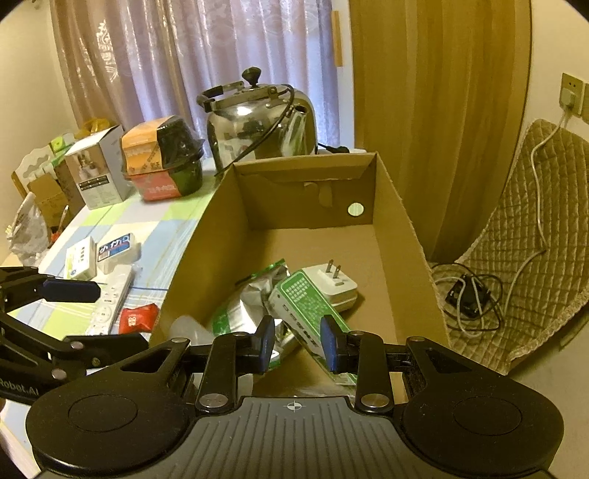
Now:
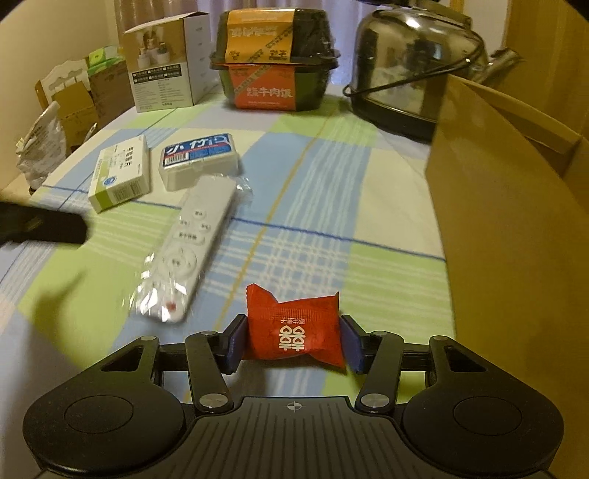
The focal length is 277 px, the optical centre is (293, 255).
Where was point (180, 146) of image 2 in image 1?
[106, 246]
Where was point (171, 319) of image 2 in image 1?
hidden
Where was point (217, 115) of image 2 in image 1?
[136, 209]
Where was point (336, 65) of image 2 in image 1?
[201, 154]
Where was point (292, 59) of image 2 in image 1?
[164, 166]
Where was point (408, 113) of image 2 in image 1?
hidden
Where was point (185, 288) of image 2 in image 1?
[106, 326]
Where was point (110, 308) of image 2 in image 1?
hidden
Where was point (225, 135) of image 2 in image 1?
[129, 235]
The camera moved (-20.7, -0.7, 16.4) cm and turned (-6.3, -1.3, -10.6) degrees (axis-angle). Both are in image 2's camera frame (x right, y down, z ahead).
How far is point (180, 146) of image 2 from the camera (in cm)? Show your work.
Same point in image 1: (106, 246)
Lens distortion: too large to triangulate
Depth ≈ 27.3 cm
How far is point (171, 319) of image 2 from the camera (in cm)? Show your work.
Same point in image 1: hidden, so can't triangulate
Depth ≈ 16.8 cm
